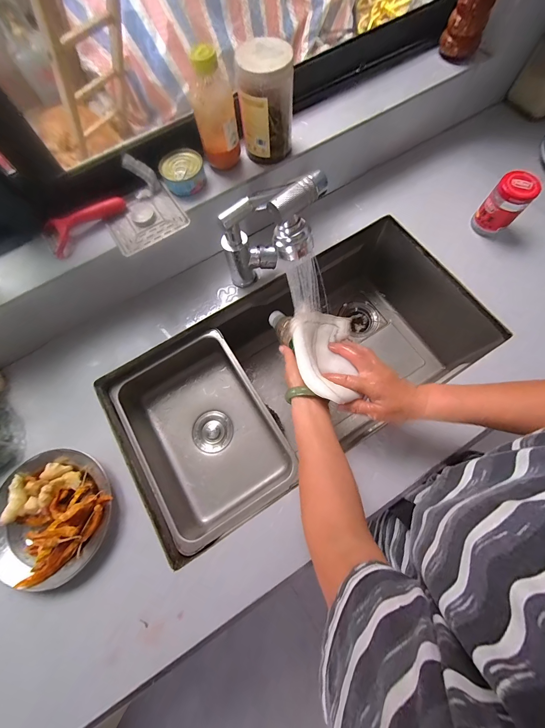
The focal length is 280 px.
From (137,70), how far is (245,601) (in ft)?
8.75

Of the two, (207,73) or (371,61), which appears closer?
(207,73)

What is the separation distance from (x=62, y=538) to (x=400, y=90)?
1.05 m

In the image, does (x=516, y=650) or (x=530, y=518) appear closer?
(x=516, y=650)

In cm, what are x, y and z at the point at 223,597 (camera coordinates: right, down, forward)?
(-7.2, 33.9, 41.0)

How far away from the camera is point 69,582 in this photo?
0.40 m

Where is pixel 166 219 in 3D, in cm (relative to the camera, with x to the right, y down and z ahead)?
(-18.1, -24.5, 47.9)

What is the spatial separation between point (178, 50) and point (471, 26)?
82.26 inches

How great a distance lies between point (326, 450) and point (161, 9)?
2611mm

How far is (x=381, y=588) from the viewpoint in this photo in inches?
8.47

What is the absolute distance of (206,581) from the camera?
0.42 metres

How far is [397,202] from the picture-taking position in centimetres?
62.6

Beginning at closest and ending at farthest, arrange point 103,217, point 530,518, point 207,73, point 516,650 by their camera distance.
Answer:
1. point 516,650
2. point 530,518
3. point 207,73
4. point 103,217

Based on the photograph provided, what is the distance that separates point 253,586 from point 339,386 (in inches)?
12.61

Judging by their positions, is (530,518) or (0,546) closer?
(530,518)

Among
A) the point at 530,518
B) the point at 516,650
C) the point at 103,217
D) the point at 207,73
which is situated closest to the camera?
the point at 516,650

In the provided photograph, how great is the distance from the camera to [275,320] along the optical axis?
0.57m

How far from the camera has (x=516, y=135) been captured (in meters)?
0.66

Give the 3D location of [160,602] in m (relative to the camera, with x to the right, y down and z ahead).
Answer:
(-0.162, 0.344, 0.407)

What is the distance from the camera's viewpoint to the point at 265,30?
1904 mm

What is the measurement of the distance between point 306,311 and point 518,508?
35.1cm

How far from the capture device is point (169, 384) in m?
0.64

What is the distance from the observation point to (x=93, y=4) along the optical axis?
162.4cm
